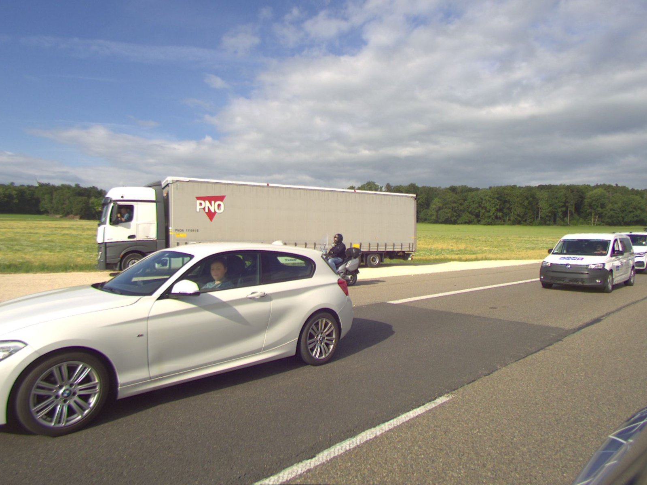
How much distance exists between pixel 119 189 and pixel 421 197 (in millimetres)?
15520

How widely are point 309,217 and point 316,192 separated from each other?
128cm

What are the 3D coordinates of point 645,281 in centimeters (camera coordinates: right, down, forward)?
(1169, 135, 1539)

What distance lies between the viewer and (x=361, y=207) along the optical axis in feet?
70.7

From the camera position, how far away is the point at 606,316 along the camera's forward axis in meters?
8.29

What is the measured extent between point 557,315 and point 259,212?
13287mm

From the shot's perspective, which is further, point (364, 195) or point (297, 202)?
point (364, 195)

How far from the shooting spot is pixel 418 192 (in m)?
23.5

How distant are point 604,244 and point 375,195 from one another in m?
10.7

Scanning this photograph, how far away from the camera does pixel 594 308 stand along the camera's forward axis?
9032 mm

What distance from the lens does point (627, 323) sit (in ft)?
24.7

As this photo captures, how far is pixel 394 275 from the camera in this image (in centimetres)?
1719

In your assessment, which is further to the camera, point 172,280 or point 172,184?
point 172,184

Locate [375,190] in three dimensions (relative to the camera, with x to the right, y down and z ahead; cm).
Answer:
(282, -272, 2201)

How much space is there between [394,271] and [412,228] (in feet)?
14.9

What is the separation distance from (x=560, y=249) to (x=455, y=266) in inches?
371

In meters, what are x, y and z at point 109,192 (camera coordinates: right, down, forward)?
(-8.73, -1.95, 15.87)

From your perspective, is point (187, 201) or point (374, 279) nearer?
point (374, 279)

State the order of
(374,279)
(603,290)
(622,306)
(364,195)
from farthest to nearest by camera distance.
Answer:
(364,195) > (374,279) > (603,290) > (622,306)

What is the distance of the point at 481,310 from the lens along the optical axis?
8.71 metres

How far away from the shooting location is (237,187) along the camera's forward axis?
59.8 ft

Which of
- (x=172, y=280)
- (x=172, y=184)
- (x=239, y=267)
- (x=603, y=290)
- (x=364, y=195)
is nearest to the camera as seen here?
(x=172, y=280)

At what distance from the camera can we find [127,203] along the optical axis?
52.5 feet
